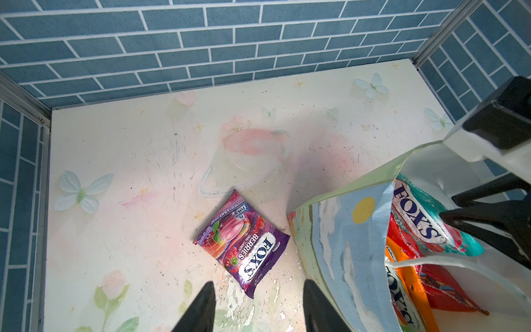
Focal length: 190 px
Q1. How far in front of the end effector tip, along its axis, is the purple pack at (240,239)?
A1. Around 22.6 cm to go.

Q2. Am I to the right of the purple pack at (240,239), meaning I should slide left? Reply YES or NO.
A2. YES

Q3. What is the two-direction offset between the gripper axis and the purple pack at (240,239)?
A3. It's 3.2 cm left and 17.7 cm down.

